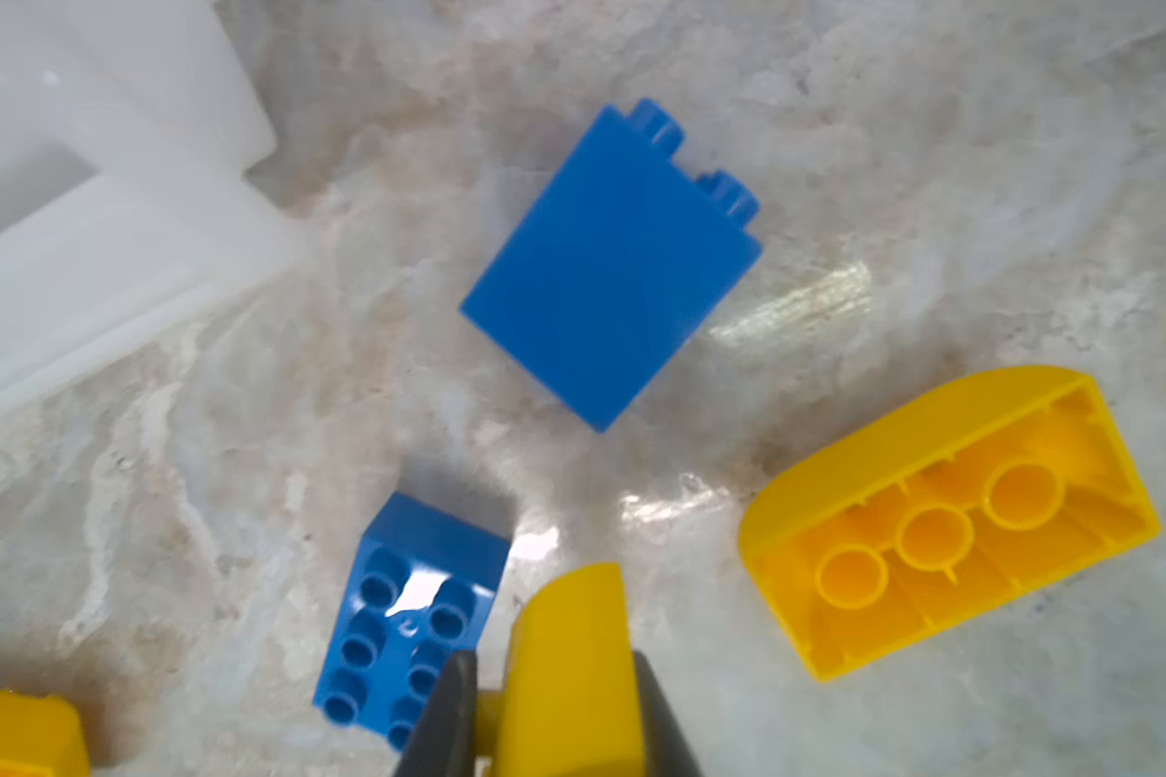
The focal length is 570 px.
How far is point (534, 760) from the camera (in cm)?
6.9
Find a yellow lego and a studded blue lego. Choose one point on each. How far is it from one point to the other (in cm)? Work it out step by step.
Yellow lego: at (565, 644), depth ~ 8.4 cm
Studded blue lego: at (411, 616), depth ~ 12.7 cm
Difference in the image plane ~ 3.7 cm
Depth difference = 12.7 - 8.4 = 4.3 cm
Distance = sqrt(difference in the image plane**2 + depth difference**2) = sqrt(3.7**2 + 4.3**2) = 5.7 cm
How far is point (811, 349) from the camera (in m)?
0.12
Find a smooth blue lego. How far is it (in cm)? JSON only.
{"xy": [613, 266], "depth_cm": 9.0}
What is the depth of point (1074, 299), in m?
0.11
